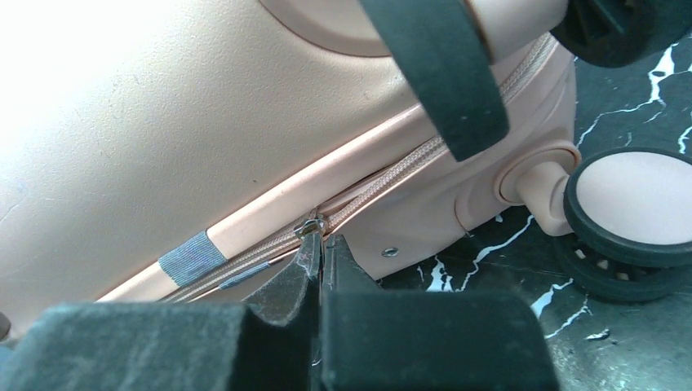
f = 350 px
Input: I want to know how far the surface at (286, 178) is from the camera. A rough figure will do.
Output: Roughly 14 centimetres
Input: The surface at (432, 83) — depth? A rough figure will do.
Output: Roughly 7 centimetres
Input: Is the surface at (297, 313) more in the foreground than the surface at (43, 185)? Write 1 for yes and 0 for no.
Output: 1
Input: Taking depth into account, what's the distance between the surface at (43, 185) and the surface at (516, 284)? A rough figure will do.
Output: Roughly 23 centimetres
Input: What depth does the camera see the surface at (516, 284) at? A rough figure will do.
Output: Roughly 20 centimetres
